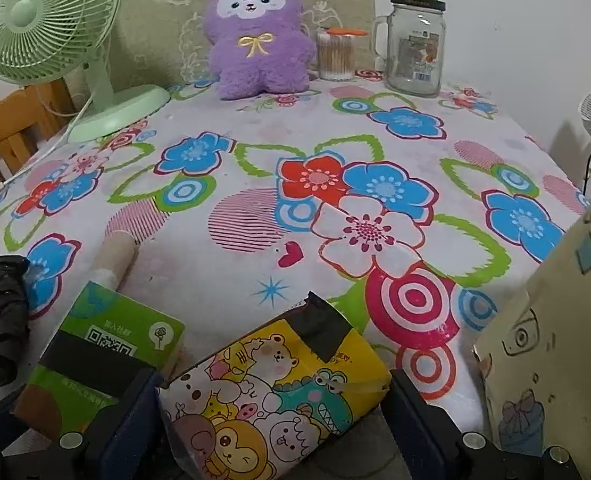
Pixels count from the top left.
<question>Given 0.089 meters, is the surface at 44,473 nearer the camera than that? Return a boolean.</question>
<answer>True</answer>
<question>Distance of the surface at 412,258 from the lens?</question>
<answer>The depth is 18.1 centimeters.</answer>
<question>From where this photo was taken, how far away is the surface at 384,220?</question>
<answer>It's about 20.7 centimeters away.</answer>
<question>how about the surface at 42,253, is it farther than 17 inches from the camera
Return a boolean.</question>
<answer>False</answer>
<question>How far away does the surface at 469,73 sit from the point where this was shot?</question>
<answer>Estimated at 49.1 centimeters.</answer>
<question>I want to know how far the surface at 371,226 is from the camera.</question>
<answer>That's 20.1 centimeters.</answer>
